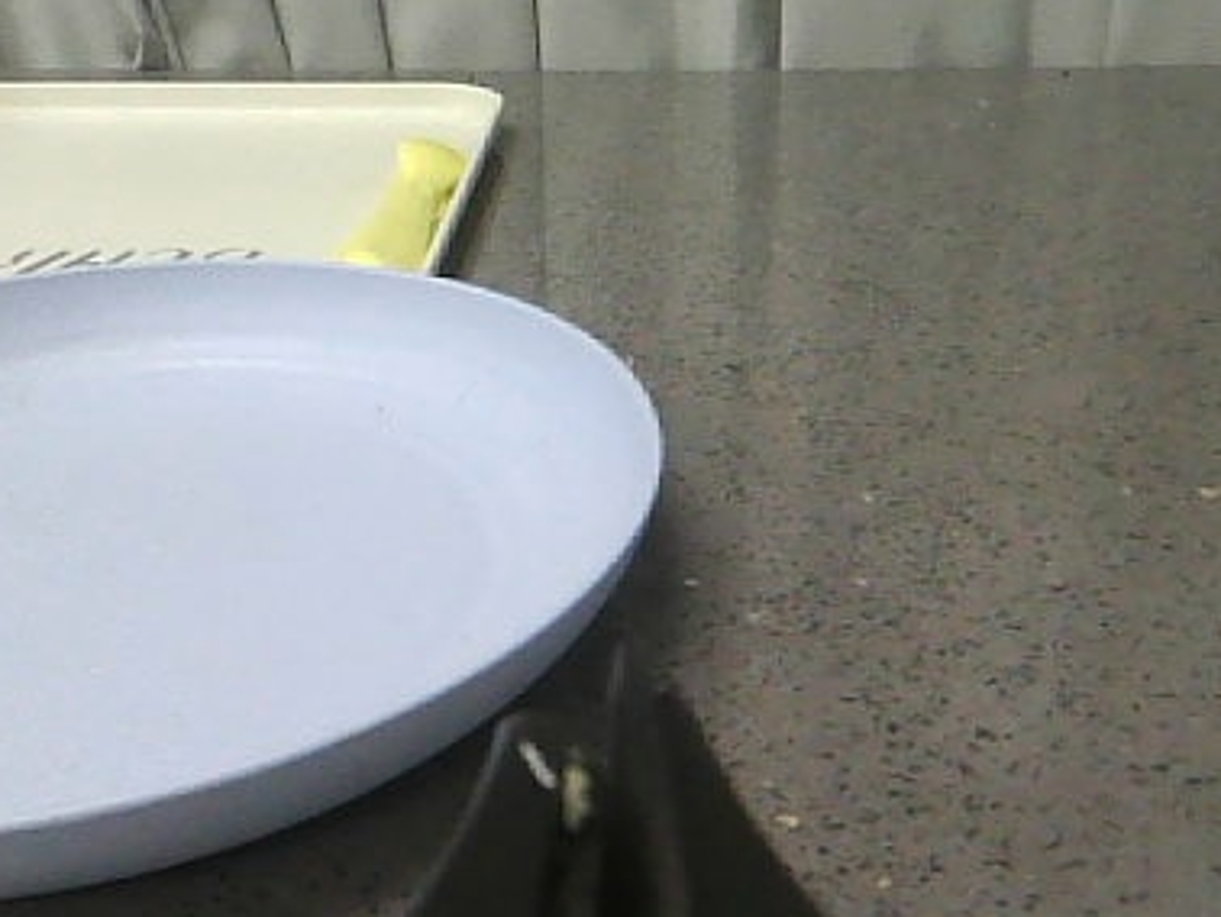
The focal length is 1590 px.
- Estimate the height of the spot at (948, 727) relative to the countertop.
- 0.0 centimeters
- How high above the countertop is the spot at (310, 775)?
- 2.5 centimeters
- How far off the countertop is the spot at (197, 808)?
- 2.6 centimeters
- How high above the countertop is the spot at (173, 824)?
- 2.4 centimeters
